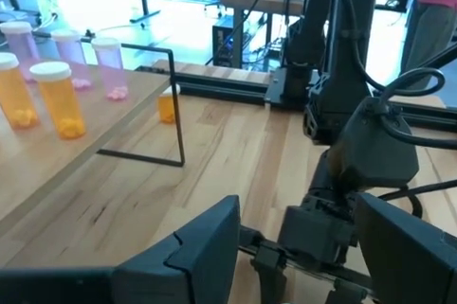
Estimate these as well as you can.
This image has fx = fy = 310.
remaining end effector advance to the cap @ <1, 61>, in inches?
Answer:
About 6.2 in
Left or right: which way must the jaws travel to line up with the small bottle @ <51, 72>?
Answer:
Left
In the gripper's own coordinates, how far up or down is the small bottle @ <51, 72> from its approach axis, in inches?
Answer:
Up: 1.4 in
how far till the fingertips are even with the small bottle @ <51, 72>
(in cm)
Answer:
About 14.4 cm
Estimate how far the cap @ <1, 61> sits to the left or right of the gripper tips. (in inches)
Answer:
Left: 8.8 in
